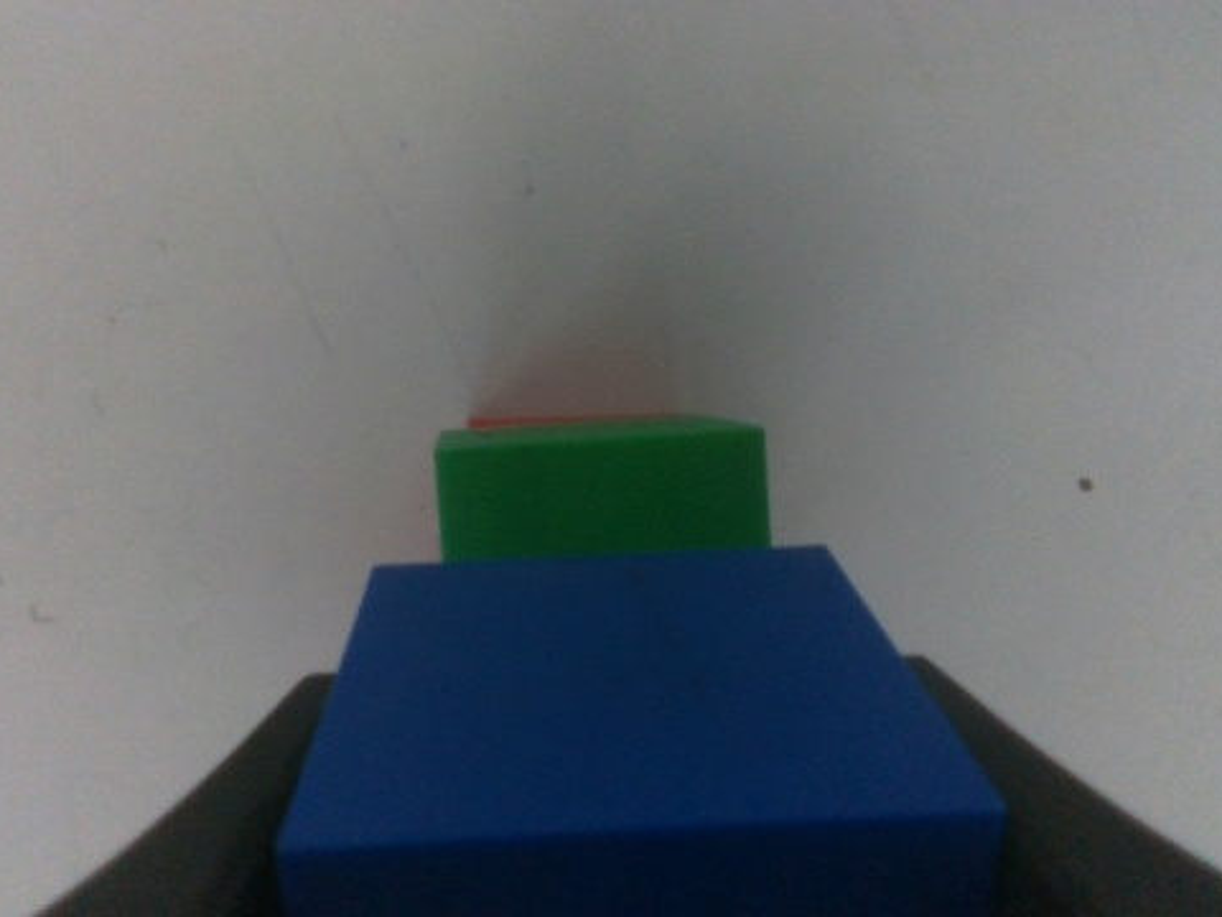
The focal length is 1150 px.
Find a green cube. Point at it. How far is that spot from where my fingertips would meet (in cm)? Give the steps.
Where the fingertips would meet: pixel (619, 760), depth ≈ 11.9 cm
Green cube: pixel (602, 492), depth ≈ 16.4 cm
Forward = object depth - fingertip depth = 16.4 - 11.9 = 4.5 cm
Right of the fingertips ≈ -0.1 cm
Down from the fingertips ≈ -2.6 cm
Distance = sqrt(forward^2 + right^2 + down^2) = sqrt(4.5^2 + (-0.1)^2 + (-2.6)^2) = 5.2 cm
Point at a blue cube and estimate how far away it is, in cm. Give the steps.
Location: (637, 739)
Edges: (316, 732), (953, 732)
Apparent size = 953 - 316 = 637 px
Actual size ≈ 5.5 cm
Distance = focal length * actual size / apparent size = 1150 * 5.5 / 637 = 9.9 cm
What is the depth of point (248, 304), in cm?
25.2
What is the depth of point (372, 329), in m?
0.255
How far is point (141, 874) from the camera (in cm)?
8.1
